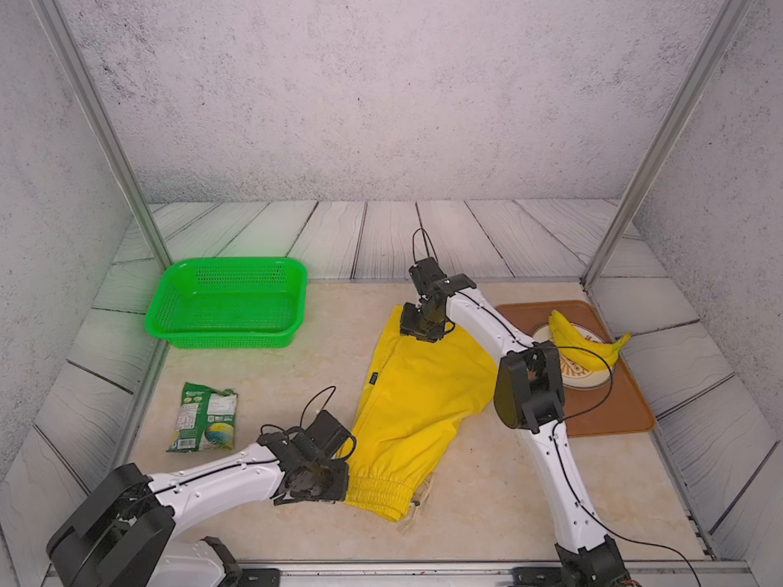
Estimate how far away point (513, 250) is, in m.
1.20
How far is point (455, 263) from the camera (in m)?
1.23
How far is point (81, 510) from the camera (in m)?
0.45
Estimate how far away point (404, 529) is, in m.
0.81
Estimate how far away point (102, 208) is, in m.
0.94
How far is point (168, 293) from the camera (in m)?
1.12
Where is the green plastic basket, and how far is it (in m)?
(195, 303), 1.180 m
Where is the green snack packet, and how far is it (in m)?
(207, 418), 0.937 m
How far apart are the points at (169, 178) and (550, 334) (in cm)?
99.0
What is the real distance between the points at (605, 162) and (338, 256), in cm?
67.8
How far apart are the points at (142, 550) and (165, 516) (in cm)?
3.3
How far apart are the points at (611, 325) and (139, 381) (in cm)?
123.8
